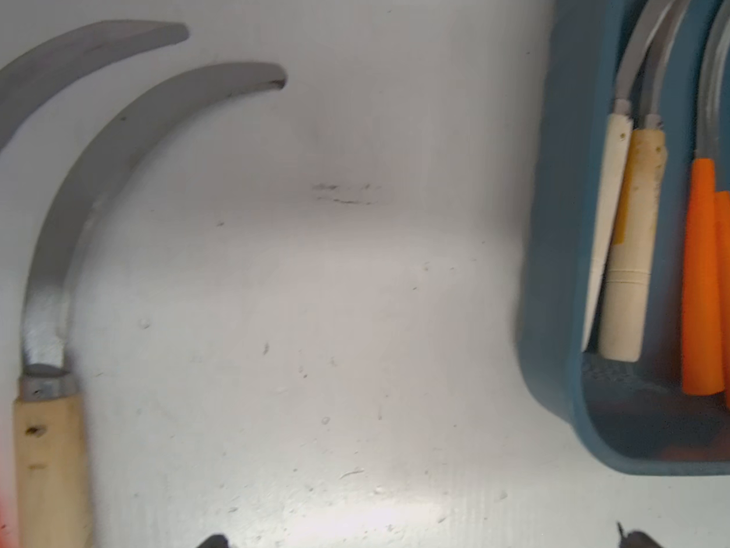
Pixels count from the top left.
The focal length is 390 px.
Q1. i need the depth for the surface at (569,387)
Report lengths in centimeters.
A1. That's 17.1 cm.

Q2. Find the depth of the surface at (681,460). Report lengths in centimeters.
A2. Looks like 18.1 cm.

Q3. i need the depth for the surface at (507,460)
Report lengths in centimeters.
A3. 24.4 cm.

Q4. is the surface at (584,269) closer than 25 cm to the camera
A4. yep

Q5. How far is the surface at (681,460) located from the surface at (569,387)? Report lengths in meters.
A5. I get 0.077 m.

